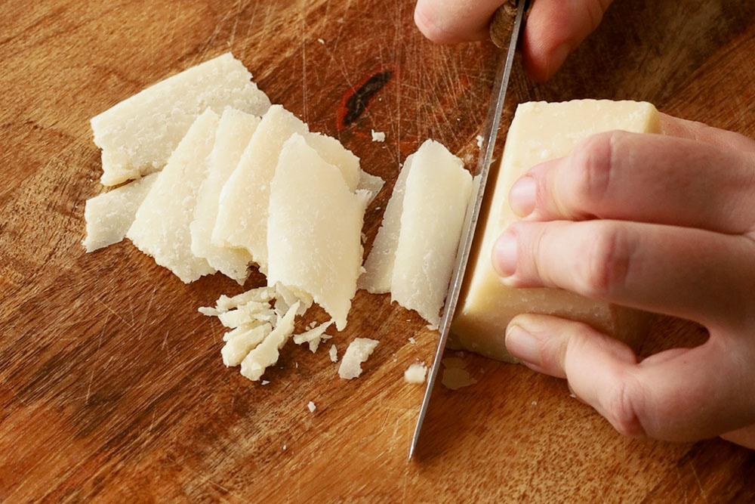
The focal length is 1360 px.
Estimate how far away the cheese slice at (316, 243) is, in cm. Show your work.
Edge pixels: (295, 134), (342, 330)
Actual size ≈ 6.3 cm
Apparent size = √((342 − 295)² + (330 − 134)²) = 202 px
Distance = focal length × actual size ÷ apparent size = 1360 × 6.3 ÷ 202 = 42.4 cm
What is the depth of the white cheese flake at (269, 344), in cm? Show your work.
Edge pixels: (300, 305), (240, 372)
Actual size ≈ 2.8 cm
Apparent size = √((300 − 240)² + (372 − 305)²) = 90 px
Distance = focal length × actual size ÷ apparent size = 1360 × 2.8 ÷ 90 = 42.3 cm
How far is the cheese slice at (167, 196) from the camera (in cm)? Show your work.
Edge pixels: (201, 114), (196, 280)
Actual size ≈ 5.4 cm
Apparent size = √((201 − 196)² + (280 − 114)²) = 166 px
Distance = focal length × actual size ÷ apparent size = 1360 × 5.4 ÷ 166 = 44.2 cm
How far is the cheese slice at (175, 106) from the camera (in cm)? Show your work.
Edge pixels: (101, 183), (267, 96)
Actual size ≈ 6.3 cm
Apparent size = √((267 − 101)² + (183 − 96)²) = 187 px
Distance = focal length × actual size ÷ apparent size = 1360 × 6.3 ÷ 187 = 45.8 cm
